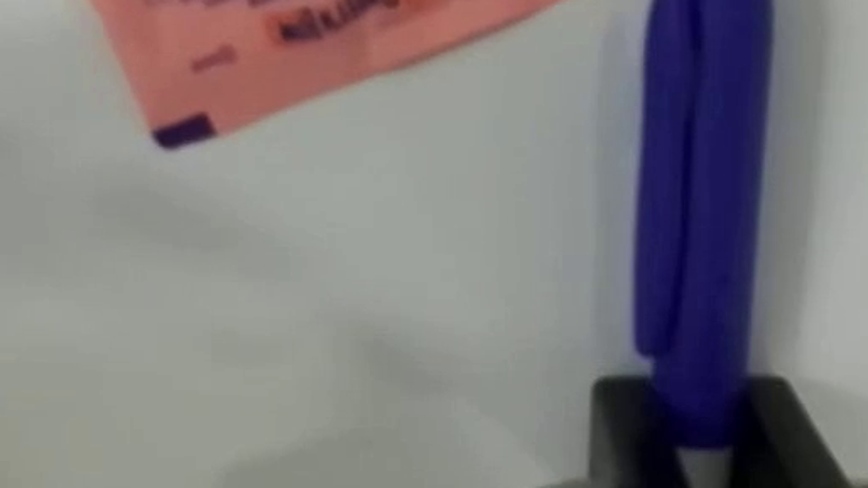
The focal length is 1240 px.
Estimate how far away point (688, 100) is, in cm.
14.8
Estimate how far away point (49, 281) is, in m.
0.166
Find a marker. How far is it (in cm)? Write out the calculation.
Position in the image: (721, 173)
Opposite edges: (638, 187), (761, 192)
Size in the image = √((761 − 638)² + (192 − 187)²) = 123 px
True size ≈ 1.5 cm
Distance from the camera = focal length × true size ÷ size in the image = 1240 × 1.5 ÷ 123 = 15.1 cm
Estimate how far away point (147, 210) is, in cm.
16.3
